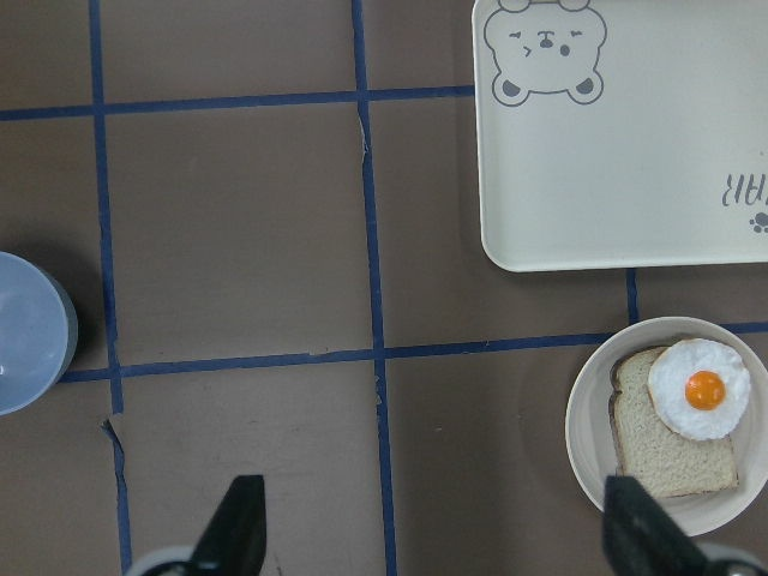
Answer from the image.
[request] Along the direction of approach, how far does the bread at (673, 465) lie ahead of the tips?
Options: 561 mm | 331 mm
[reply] 331 mm
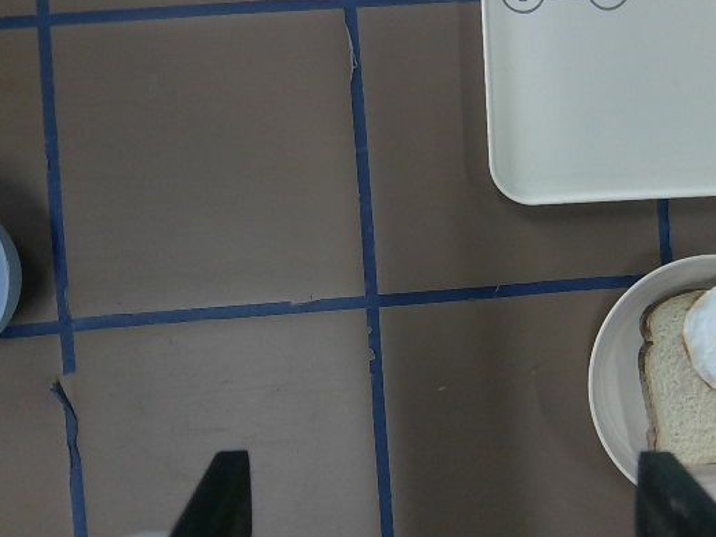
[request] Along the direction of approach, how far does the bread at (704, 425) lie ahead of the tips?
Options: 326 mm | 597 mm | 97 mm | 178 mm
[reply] 326 mm
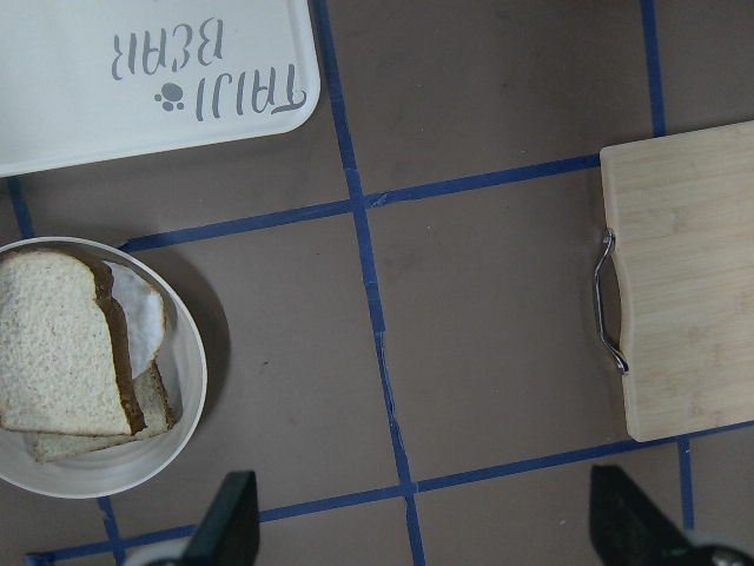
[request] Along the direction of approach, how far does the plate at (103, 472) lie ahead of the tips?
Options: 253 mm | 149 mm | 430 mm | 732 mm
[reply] 253 mm
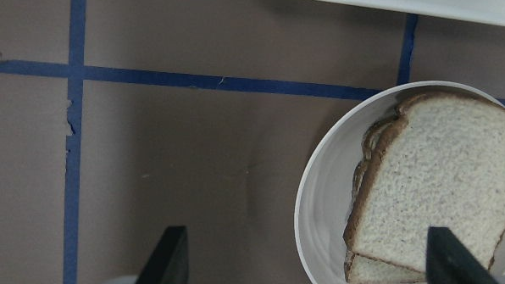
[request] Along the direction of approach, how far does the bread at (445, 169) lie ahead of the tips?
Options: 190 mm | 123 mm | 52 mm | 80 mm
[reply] 123 mm
